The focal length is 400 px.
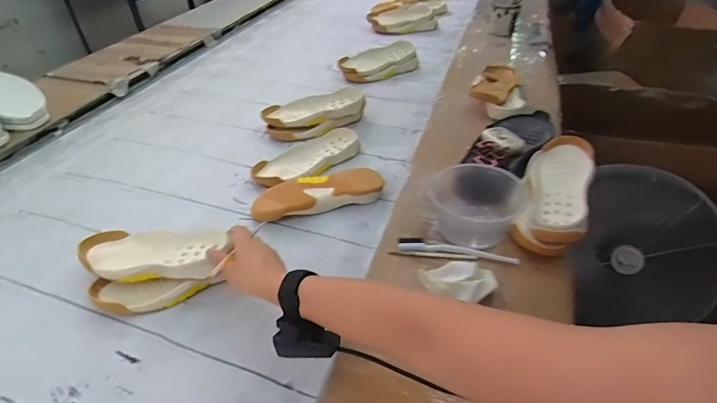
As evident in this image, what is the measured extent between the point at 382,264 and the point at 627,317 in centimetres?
86.3

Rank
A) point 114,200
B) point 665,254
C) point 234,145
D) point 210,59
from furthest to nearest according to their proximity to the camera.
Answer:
1. point 210,59
2. point 665,254
3. point 234,145
4. point 114,200

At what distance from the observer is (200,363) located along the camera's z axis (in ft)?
1.665

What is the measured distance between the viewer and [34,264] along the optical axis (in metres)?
0.640

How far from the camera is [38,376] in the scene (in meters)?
0.501

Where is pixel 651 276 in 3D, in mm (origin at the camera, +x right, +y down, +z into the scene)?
(765, 195, 1055)

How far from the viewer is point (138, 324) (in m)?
0.549

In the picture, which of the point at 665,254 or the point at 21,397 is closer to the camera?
the point at 21,397

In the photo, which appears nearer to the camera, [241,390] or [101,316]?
[241,390]

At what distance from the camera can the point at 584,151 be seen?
69.7 centimetres

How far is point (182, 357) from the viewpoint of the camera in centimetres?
51.4

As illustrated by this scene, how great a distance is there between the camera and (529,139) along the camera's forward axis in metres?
0.822

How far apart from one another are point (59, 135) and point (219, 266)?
0.729 m

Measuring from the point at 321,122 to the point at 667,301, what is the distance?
1004 millimetres

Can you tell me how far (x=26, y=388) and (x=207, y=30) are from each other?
1205mm

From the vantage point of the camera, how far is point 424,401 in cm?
42.2

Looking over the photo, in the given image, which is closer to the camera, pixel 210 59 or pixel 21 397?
pixel 21 397

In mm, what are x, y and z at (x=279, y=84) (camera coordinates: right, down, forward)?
(-252, -374, 1292)

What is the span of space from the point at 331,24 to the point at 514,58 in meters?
0.731

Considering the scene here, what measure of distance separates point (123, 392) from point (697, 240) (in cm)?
127.1

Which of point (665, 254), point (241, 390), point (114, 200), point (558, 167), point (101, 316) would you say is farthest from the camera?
point (665, 254)

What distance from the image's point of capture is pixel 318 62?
1295 mm

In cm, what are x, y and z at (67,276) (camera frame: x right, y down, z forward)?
(-44.4, 11.4, 61.7)
